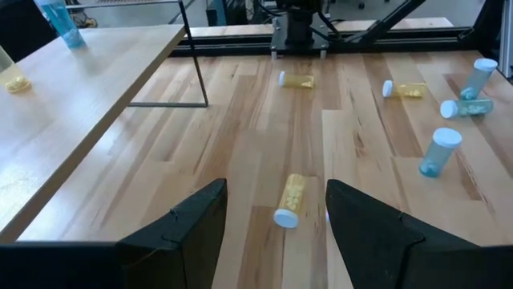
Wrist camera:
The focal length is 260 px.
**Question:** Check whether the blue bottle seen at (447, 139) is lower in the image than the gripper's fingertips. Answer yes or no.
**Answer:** no

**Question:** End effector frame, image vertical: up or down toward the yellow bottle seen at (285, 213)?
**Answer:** down

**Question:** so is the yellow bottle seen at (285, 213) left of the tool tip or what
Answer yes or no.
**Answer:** no

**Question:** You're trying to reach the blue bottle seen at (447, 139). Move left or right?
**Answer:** right

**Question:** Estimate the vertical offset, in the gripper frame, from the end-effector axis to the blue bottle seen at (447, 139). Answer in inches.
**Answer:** 1.3 down

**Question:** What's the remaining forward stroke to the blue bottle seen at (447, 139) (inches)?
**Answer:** 6.7

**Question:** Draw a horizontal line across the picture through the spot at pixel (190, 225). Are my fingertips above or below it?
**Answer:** above

